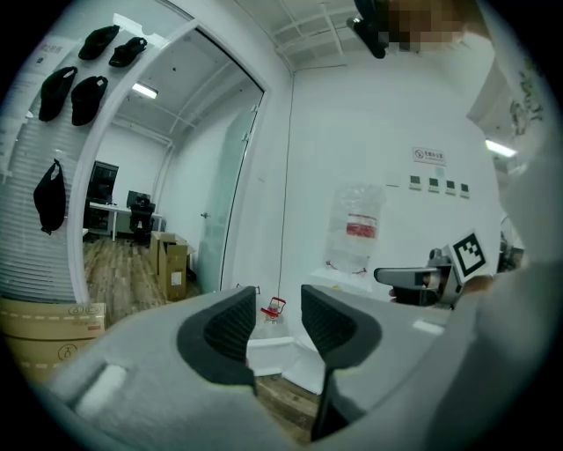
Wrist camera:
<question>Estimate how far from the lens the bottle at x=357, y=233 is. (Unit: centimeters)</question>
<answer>56.4</answer>
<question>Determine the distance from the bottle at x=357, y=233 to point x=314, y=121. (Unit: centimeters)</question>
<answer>106.7</answer>
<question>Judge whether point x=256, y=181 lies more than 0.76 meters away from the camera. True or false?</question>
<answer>true</answer>
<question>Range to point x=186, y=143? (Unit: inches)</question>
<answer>105.9</answer>
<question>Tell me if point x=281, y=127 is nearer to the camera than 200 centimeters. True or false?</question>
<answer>true</answer>
